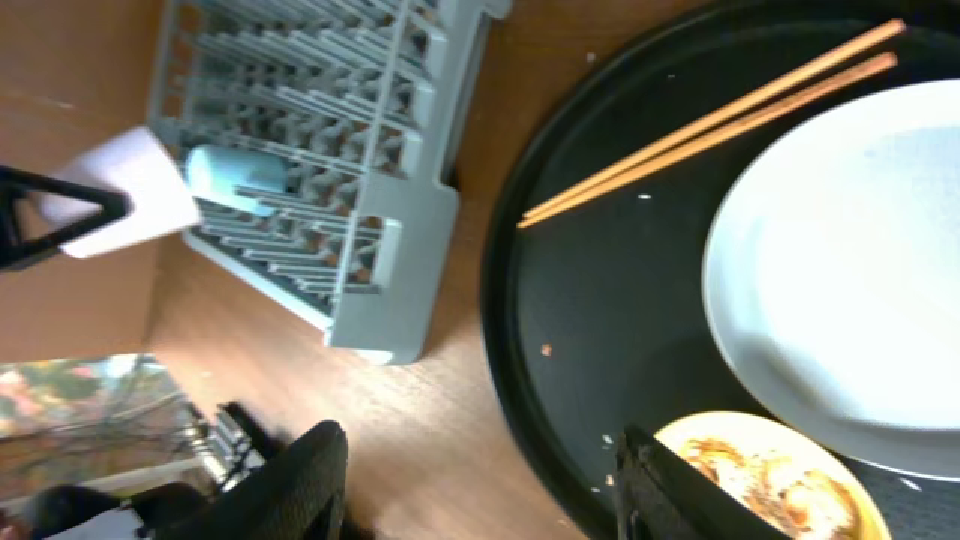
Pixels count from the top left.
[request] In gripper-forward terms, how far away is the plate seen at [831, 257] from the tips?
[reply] That'd be 0.175m.
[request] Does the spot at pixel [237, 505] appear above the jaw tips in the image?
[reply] No.
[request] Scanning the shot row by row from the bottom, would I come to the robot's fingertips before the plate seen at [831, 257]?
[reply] Yes.
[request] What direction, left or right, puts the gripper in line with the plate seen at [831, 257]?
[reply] Right, judging by the image.
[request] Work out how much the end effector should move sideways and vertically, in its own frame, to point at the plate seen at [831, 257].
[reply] Move the gripper 0.196m to the right and 0.034m down.
